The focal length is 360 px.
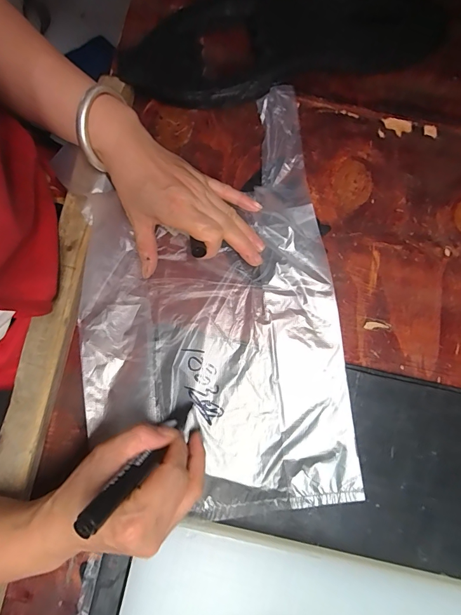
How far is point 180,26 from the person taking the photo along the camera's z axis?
1.223 feet

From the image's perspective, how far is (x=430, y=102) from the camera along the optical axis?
0.386m

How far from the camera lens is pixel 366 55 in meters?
0.375

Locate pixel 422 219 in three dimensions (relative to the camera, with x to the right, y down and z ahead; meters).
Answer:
(0.193, -0.089, 0.366)

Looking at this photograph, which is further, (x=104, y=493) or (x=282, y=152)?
(x=282, y=152)

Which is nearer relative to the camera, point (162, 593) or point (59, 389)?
point (162, 593)

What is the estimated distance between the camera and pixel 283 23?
0.367m

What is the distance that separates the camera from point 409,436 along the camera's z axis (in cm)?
32.9

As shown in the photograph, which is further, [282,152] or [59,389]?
[282,152]

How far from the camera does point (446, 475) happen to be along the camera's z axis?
1.073 ft

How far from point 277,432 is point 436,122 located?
359mm

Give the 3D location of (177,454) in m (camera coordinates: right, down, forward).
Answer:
(-0.039, 0.107, 0.258)

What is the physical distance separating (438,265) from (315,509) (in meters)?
0.259

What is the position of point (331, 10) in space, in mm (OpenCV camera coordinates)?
(101, -300, 365)

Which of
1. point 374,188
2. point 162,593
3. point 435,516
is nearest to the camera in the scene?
point 162,593

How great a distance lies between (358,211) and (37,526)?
1.248 ft

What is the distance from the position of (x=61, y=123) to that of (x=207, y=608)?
0.417 meters

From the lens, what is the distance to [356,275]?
0.354m

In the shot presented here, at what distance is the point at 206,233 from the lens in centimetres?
30.9

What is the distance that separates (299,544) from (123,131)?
38.8 cm

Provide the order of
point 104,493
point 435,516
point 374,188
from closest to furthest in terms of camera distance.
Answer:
point 104,493, point 435,516, point 374,188

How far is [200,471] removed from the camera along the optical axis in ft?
0.932

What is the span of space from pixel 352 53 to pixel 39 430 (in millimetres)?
472
